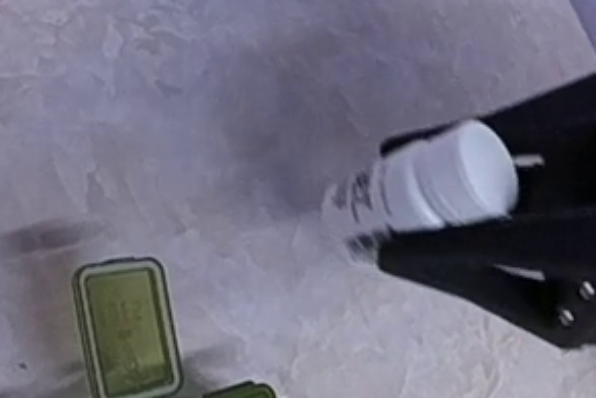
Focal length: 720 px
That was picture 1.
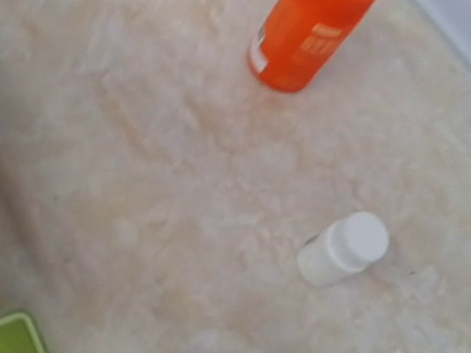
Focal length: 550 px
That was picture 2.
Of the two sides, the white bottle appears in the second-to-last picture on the right.
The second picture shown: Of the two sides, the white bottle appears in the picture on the right.
